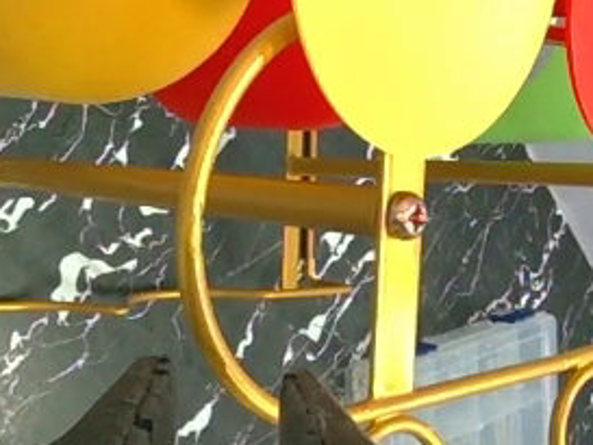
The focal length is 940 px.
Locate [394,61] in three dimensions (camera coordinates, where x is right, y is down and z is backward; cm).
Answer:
(1.7, -2.8, -16.7)

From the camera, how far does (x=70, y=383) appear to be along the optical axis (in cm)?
50.8

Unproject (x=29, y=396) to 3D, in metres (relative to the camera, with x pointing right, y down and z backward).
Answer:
(-0.143, 0.093, -0.491)

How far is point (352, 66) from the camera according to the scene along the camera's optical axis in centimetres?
16.0

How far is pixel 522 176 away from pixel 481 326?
33.1cm

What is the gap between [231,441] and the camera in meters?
0.590

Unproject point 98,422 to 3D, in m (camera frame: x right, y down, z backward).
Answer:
(-0.024, 0.024, -0.111)

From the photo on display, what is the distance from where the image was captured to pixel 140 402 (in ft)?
0.391

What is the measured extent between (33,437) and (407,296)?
0.364 m

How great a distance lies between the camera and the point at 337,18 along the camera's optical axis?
15.7 cm

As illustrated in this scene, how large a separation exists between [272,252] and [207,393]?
0.326 feet

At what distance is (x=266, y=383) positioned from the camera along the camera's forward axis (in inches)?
23.90

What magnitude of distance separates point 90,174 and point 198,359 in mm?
314

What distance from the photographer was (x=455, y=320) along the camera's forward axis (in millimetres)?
738

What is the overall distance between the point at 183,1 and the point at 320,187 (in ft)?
0.185

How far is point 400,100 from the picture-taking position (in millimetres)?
169

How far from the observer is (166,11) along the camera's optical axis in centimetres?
21.8

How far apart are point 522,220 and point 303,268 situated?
0.824ft
